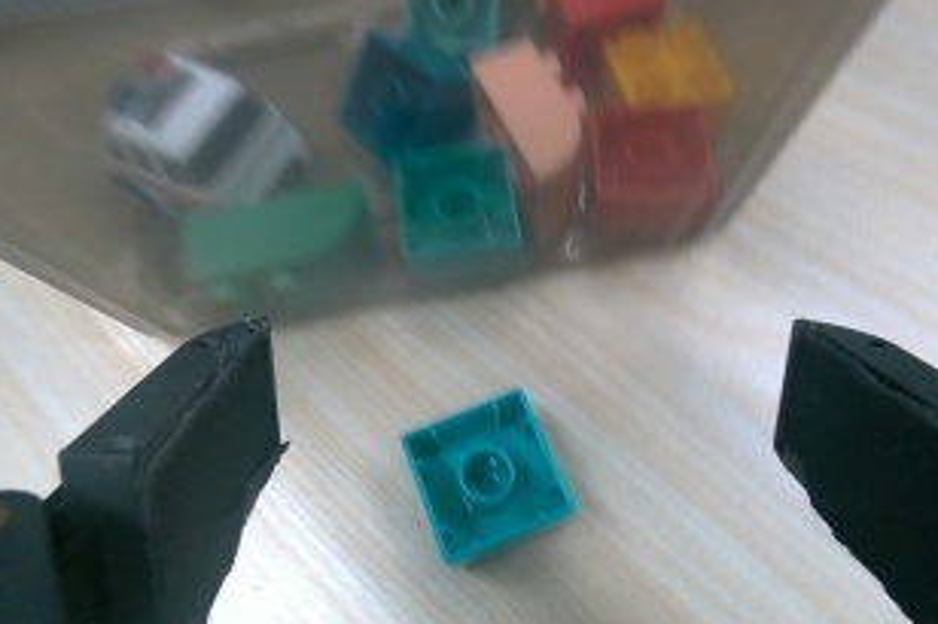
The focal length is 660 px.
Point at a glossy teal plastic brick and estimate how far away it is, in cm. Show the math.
Position in the image: (488, 473)
Edge pixels: (424, 503), (548, 453)
Span in the image = sqrt((548 - 424)**2 + (503 - 453)**2) = 134 px
Physical span ~ 3.2 cm
Depth = focal length * physical span / span in the image = 660 * 3.2 / 134 = 15.8 cm
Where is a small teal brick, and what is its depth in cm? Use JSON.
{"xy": [461, 16], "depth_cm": 9.2}
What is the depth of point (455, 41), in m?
0.097
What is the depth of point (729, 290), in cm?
19.3
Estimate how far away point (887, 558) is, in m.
0.076
